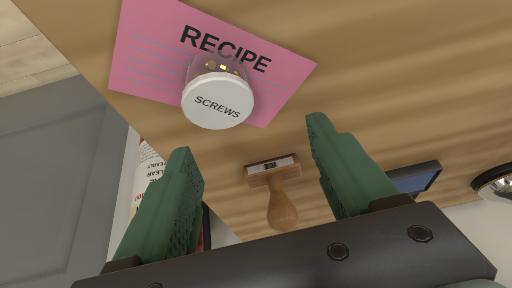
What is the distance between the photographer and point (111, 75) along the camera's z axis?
0.17 m

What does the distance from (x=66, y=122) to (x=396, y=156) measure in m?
1.11

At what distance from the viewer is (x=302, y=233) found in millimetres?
64

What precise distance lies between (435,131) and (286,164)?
175mm

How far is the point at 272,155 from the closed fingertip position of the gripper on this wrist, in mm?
130

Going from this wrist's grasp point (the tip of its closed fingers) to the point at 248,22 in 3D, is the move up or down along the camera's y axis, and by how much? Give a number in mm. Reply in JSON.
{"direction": "up", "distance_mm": 78}

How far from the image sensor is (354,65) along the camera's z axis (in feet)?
0.66

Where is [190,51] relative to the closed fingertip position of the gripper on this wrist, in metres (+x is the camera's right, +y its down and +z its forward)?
(-0.039, -0.063, 0.013)

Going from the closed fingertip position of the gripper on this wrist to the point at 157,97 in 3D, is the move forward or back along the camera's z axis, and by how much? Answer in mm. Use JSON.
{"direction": "forward", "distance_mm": 39}

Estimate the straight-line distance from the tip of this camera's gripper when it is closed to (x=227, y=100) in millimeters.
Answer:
36

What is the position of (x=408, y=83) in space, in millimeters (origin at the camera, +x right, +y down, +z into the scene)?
(131, -52, 226)

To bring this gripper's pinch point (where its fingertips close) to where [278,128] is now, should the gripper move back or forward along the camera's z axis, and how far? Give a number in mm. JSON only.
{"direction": "forward", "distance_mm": 93}

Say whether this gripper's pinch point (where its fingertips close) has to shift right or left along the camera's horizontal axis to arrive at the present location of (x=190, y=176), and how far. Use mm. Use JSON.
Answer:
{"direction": "left", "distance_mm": 32}

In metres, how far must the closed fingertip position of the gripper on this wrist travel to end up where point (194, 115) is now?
0.05

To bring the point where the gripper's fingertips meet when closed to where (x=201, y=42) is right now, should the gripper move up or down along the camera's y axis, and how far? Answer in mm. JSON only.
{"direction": "up", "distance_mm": 67}

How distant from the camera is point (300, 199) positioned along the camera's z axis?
38.8cm

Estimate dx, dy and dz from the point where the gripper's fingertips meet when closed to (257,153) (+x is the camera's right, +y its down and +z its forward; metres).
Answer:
(0.004, 0.006, 0.121)

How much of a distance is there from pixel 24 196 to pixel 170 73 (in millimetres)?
948

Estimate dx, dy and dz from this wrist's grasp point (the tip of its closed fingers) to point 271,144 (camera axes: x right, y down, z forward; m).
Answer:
(0.018, -0.003, 0.112)

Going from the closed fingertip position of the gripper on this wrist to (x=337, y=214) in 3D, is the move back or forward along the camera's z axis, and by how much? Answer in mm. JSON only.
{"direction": "back", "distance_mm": 45}
